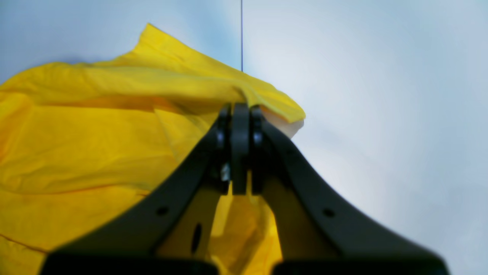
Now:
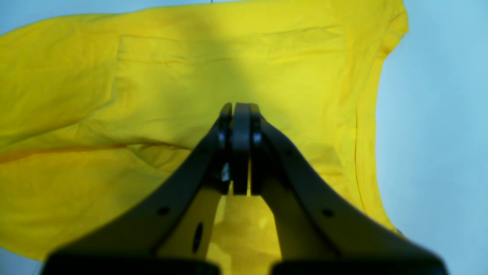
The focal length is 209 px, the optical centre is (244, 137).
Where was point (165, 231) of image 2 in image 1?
on the gripper
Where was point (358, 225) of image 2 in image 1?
on the gripper
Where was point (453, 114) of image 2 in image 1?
[481, 190]
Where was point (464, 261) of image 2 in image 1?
out of view
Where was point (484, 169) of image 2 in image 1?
out of view
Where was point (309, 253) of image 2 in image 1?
on the gripper
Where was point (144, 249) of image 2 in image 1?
on the gripper
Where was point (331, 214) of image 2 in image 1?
on the gripper
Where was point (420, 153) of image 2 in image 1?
[449, 229]
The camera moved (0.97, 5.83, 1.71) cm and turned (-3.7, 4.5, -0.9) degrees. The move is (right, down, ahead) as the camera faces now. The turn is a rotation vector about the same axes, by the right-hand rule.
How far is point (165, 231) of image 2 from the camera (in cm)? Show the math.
Same point in image 1: it moves with the camera, so can't triangulate
Depth ≈ 5.1 cm
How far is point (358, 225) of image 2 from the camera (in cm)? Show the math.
Same point in image 1: it moves with the camera, so can't triangulate
Depth ≈ 5.4 cm
